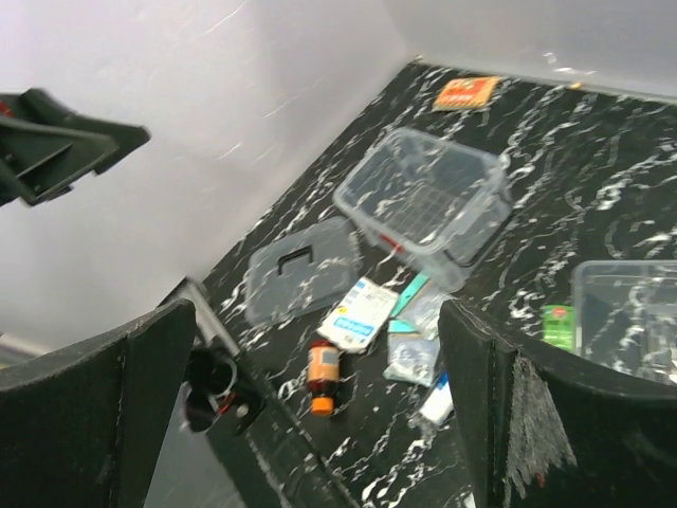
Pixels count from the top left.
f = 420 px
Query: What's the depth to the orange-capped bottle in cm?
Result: 59.5 cm
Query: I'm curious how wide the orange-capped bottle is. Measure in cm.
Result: 4.3 cm
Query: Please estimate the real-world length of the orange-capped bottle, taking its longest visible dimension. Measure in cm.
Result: 10.4 cm
